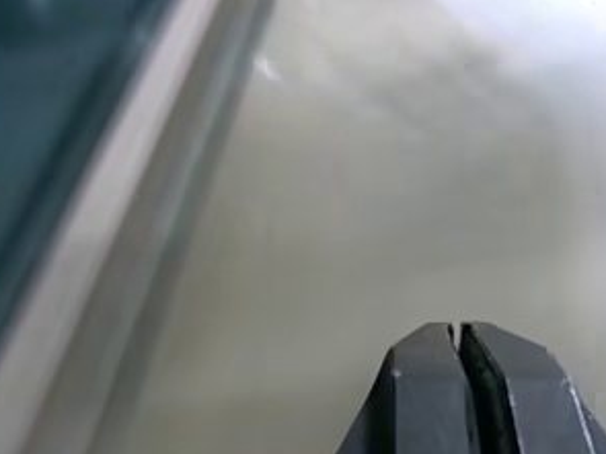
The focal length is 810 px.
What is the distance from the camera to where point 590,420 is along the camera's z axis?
6.9cm

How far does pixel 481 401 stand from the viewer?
73mm

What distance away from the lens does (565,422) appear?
6.7cm

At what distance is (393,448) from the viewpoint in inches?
2.68

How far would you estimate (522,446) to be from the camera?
0.212 feet
